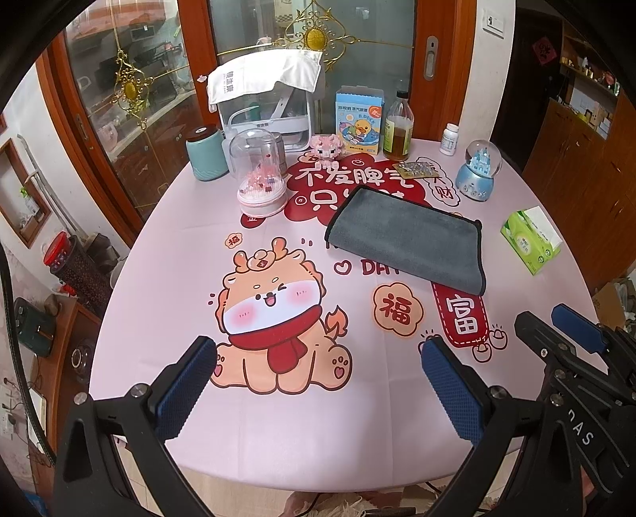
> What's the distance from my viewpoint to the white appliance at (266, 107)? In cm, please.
53.1 centimeters.
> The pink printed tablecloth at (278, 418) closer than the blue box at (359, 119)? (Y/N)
Y.
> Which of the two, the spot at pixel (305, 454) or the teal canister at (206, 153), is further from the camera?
The teal canister at (206, 153).
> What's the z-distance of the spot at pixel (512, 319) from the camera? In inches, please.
12.9 inches.
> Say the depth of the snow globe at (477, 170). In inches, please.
18.1 inches.
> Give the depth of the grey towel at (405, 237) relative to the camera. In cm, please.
43.0 centimeters.
